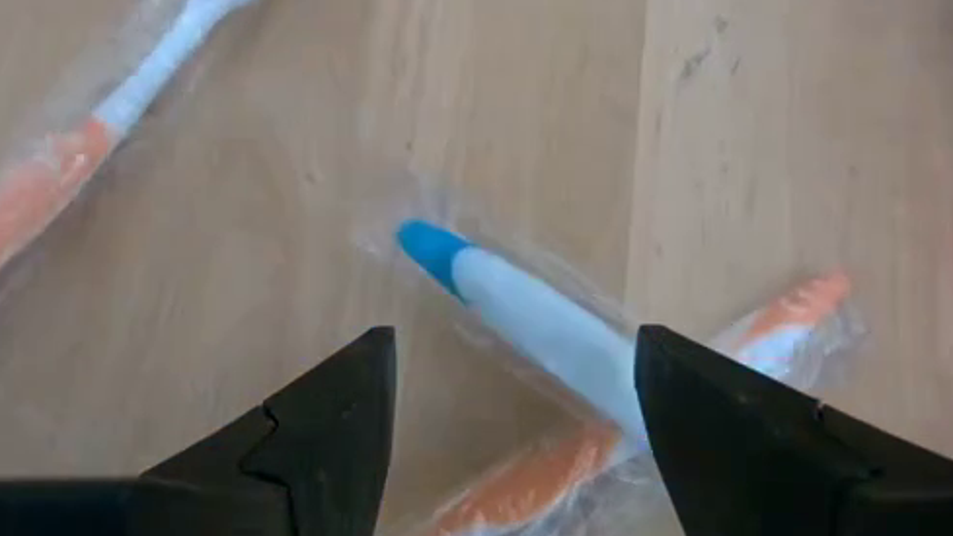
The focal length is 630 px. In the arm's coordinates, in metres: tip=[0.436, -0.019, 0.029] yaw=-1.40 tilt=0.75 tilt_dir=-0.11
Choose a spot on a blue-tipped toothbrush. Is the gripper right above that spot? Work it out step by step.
Blue-tipped toothbrush: at (531, 318)
Where the gripper would land: (470, 373)
Gap right in the image: about 0.008 m
Gap up in the image: about 0.009 m
Image right, in the arm's axes = (cos(yaw), sin(yaw)) = (cos(-1.40), sin(-1.40)) = (0.170, -0.985)
Image up, in the arm's axes = (-sin(yaw), cos(yaw)) = (0.985, 0.170)
Move = gap right * image right + gap up * image up = 0.008 * (0.170, -0.985) + 0.009 * (0.985, 0.170) = (0.010, -0.006) m
New position = tip + move = (0.436, -0.019) + (0.010, -0.006) = (0.446, -0.025) m
Length of the move = sqrt(0.010^2 + (-0.006)^2) = 0.012 m
Lined up (within 0.02 m)? 0.012 < 0.02, so yes
